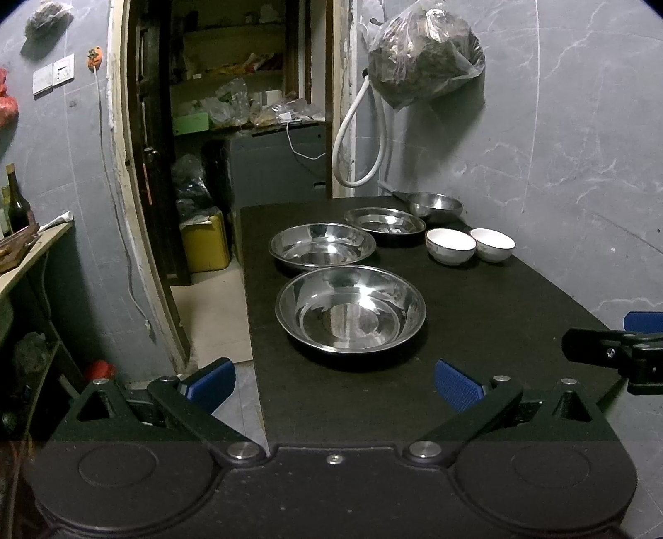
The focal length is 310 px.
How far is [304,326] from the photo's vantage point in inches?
13.33

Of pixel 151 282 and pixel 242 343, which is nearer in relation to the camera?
pixel 151 282

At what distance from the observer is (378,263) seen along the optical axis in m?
0.47

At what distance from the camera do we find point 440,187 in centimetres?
70.2

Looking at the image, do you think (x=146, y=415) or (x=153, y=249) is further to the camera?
(x=153, y=249)

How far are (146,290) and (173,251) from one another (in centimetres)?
74.4

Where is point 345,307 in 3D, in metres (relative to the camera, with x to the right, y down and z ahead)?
(0.014, 0.027, 0.372)

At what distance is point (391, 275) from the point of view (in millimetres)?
387

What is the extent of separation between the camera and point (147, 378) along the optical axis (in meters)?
1.12

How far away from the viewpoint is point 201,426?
0.218ft

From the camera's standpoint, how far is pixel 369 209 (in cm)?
61.6

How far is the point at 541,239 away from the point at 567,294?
0.11m

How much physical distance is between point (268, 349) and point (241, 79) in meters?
2.02

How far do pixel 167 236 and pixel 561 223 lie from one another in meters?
1.76

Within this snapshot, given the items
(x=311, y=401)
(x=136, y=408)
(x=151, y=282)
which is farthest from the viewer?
(x=151, y=282)

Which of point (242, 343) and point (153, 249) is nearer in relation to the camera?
point (153, 249)

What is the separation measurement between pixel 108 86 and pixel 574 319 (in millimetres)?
1227

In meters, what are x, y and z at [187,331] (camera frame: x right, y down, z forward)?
(-0.721, 0.233, 1.392)

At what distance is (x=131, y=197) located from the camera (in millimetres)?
790

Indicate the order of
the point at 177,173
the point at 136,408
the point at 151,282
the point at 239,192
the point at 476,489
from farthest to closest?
the point at 177,173 → the point at 239,192 → the point at 151,282 → the point at 136,408 → the point at 476,489

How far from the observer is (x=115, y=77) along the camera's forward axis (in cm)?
58.1

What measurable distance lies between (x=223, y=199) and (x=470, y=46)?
5.288ft

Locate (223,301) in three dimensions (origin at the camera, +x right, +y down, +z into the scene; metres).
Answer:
(-0.607, 0.093, 1.617)
